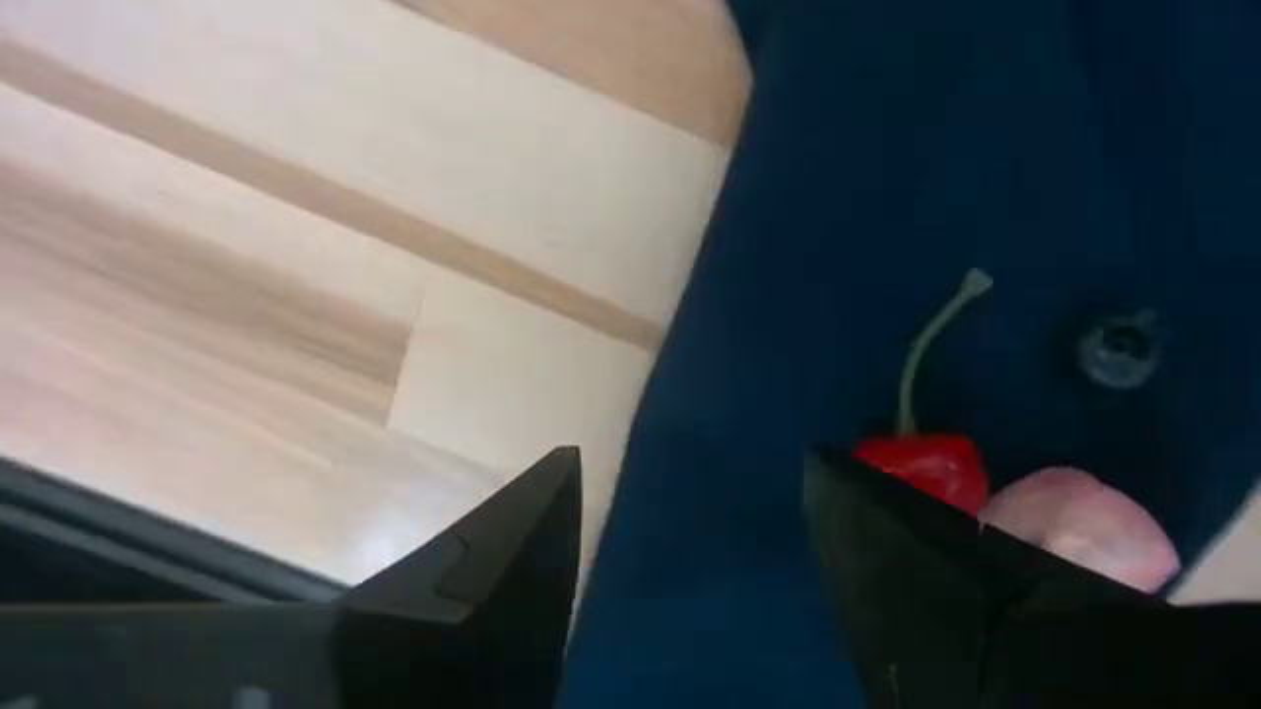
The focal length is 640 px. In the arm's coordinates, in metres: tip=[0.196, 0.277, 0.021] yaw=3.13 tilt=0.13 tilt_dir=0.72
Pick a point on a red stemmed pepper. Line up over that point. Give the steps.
Red stemmed pepper: pixel (930, 461)
Going straight down, the gripper lands at: (695, 401)
Error right in the image ≈ 0.044 m
Error up in the image ≈ -0.005 m
Image right, in the arm's axes = (cos(yaw), sin(yaw)) = (cos(3.13), sin(3.13)) = (-1.000, 0.012)
Image up, in the arm's axes = (-sin(yaw), cos(yaw)) = (-0.012, -1.000)
Move = error right × image right + error up × image up = 0.044 × (-1.000, 0.012) + (-0.005) × (-0.012, -1.000) = (-0.044, 0.006) m
Target = tip + move = (0.196, 0.277) + (-0.044, 0.006) = (0.152, 0.283) m
Distance to move = √((-0.044)² + 0.006²) = 0.044 m
Already lined up (within 0.02 m)? 0.044 ≥ 0.02, so no
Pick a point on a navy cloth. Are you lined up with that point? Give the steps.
Navy cloth: pixel (1017, 138)
Going straight down, the gripper lands at: (695, 401)
Error right in the image ≈ 0.050 m
Error up in the image ≈ 0.052 m
Image right, in the arm's axes = (cos(yaw), sin(yaw)) = (cos(3.13), sin(3.13)) = (-1.000, 0.012)
Image up, in the arm's axes = (-sin(yaw), cos(yaw)) = (-0.012, -1.000)
Move = error right × image right + error up × image up = 0.050 × (-1.000, 0.012) + 0.052 × (-0.012, -1.000) = (-0.051, -0.051) m
Target = tip + move = (0.196, 0.277) + (-0.051, -0.051) = (0.145, 0.226) m
Distance to move = √((-0.051)² + (-0.051)²) = 0.072 m
Lined up (within 0.02 m)? 0.072 ≥ 0.02, so no
